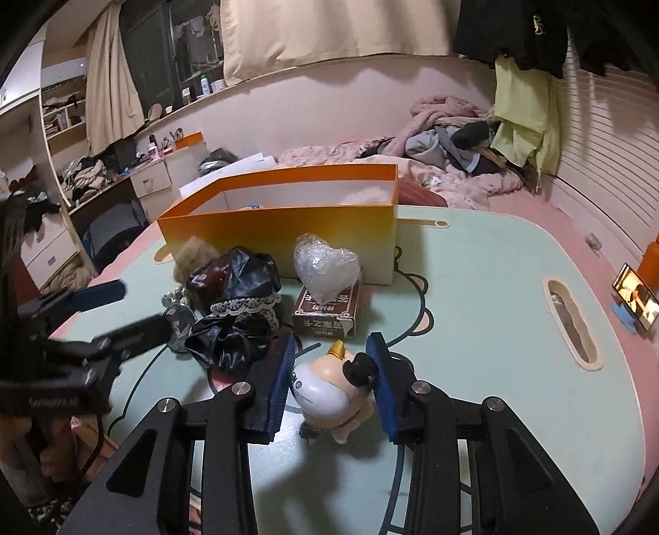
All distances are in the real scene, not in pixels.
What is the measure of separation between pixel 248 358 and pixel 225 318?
28 mm

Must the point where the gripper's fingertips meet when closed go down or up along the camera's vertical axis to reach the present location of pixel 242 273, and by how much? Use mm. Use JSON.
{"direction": "up", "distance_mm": 39}

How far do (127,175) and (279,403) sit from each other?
1.854 m

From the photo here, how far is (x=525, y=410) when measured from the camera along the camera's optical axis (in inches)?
3.74

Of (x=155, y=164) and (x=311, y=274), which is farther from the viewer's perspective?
(x=155, y=164)

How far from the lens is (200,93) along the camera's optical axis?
1.197 m

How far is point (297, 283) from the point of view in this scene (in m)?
0.213

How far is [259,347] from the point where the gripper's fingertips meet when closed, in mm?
42

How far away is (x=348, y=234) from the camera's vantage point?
175 millimetres

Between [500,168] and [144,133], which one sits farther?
[144,133]

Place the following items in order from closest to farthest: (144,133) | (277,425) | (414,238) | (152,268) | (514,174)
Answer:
(277,425) < (414,238) < (152,268) < (514,174) < (144,133)

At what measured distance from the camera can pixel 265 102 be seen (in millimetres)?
1192

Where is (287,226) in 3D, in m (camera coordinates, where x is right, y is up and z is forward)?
(-0.030, 0.036, 0.181)

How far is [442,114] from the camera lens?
87.3 cm

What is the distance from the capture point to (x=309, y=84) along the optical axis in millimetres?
1096

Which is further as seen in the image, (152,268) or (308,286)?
(152,268)

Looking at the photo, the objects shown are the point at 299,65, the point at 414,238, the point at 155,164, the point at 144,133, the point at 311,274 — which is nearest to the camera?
the point at 311,274

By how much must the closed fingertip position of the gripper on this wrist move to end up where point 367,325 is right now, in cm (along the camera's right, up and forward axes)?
(2.5, 0.3, 3.8)

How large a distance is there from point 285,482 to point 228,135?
1.712m

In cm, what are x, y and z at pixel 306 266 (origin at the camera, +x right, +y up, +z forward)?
(-1.3, 0.6, 14.9)

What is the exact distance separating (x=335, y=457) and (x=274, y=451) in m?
0.031

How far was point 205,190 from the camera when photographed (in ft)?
0.950

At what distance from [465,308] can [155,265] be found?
1.161 feet

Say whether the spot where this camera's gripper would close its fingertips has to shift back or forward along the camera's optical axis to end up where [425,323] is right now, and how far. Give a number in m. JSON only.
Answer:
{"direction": "forward", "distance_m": 0.032}

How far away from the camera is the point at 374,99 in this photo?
1.089m

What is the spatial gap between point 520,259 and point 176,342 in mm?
311

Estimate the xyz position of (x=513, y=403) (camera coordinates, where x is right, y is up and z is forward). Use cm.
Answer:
(10.5, -7.1, 10.1)
